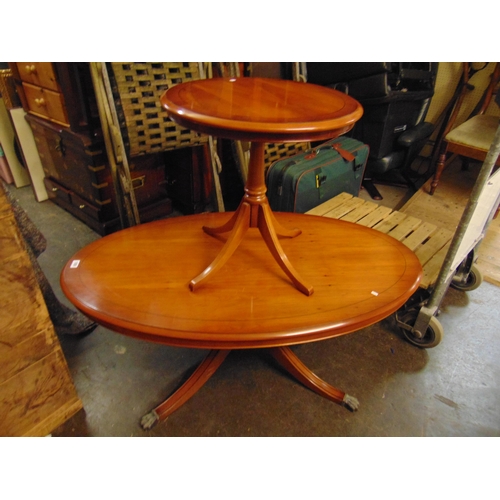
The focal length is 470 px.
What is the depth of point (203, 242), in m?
1.58
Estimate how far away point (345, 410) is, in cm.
161.4
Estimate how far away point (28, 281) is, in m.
1.37
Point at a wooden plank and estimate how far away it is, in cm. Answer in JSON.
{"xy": [330, 204], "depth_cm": 216.3}
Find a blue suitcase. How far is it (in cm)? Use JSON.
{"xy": [316, 175], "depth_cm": 212.5}
